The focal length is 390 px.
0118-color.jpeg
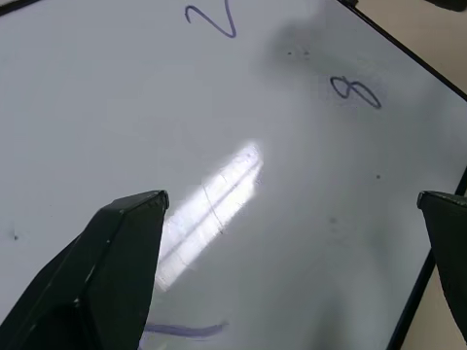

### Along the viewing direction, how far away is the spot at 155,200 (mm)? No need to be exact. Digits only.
98

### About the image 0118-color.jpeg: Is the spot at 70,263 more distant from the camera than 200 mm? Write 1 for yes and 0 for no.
0

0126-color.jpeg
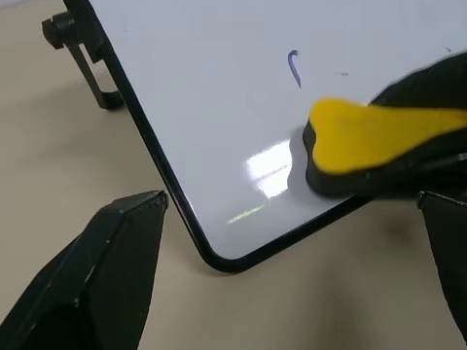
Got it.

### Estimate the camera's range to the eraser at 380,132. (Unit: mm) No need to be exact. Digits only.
141

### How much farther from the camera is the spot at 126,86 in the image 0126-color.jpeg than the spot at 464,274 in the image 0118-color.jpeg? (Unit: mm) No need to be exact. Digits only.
75

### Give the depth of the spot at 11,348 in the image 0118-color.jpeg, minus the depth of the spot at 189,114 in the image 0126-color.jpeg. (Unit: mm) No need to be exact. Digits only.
-97

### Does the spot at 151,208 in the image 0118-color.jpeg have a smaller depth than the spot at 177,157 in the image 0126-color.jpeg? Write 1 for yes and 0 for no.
1

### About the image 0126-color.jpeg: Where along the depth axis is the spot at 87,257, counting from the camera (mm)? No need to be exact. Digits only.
67

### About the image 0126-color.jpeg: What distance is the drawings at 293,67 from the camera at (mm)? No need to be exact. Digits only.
166

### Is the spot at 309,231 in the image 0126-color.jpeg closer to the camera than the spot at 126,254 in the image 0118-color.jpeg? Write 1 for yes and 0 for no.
0

